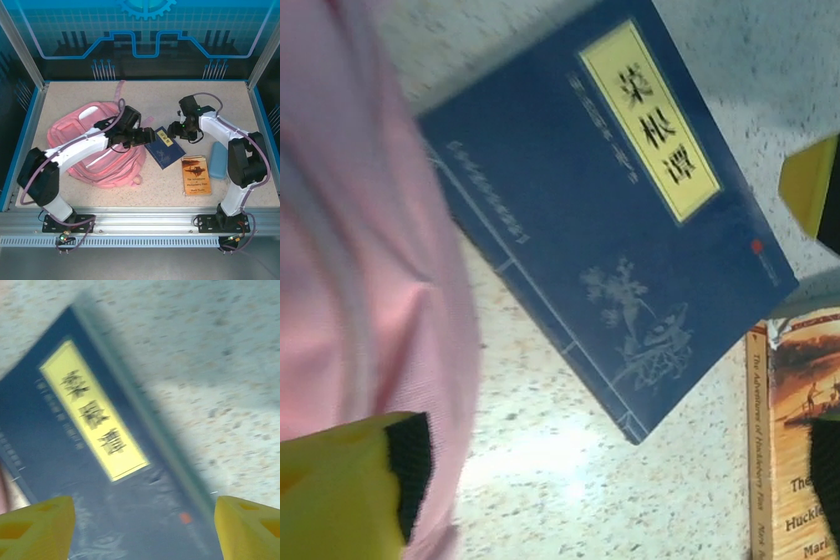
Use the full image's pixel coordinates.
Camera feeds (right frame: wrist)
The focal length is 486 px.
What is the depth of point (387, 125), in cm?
18.6
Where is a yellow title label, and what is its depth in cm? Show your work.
Pixel: (652, 122)
Edges: (604, 34), (698, 207)
Size in pixels = sqrt((698 - 604)^2 + (207 - 34)^2) = 197 px
Physical size ≈ 9.3 cm
Distance = focal length * physical size / size in pixels = 486 * 9.3 / 197 = 22.9 cm
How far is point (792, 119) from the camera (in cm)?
29.5
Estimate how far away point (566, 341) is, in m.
0.223
